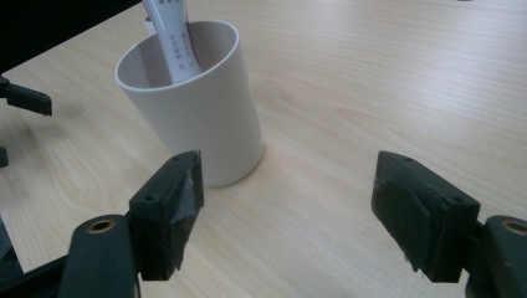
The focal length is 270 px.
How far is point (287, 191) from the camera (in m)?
0.197
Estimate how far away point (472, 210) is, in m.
0.065
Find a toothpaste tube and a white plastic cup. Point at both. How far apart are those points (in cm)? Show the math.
Toothpaste tube: pixel (170, 37), depth ≈ 15.5 cm
White plastic cup: pixel (192, 112), depth ≈ 15.1 cm
Gap in the image plane ≈ 4.5 cm
Depth gap = 15.5 - 15.1 = 0.4 cm
Straight-line distance = √(gap in the image plane² + depth gap²) = √(4.5² + 0.4²) = 4.5 cm
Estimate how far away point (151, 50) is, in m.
0.184
